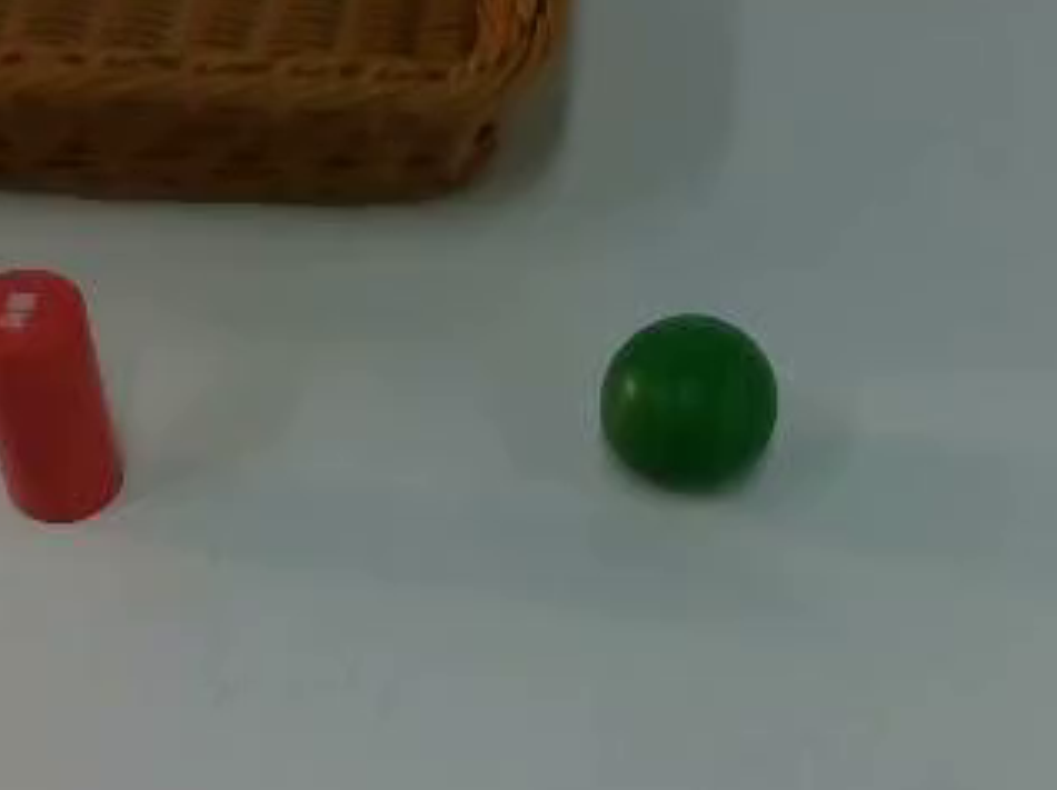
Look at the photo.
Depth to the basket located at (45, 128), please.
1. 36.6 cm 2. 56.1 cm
2.
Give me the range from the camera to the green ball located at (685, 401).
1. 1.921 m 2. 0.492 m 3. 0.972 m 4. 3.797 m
2.
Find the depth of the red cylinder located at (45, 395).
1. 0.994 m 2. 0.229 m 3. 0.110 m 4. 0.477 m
4.
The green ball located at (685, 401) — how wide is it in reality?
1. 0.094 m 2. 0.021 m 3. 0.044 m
3.
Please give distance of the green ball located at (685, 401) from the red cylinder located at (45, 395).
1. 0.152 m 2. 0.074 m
1.
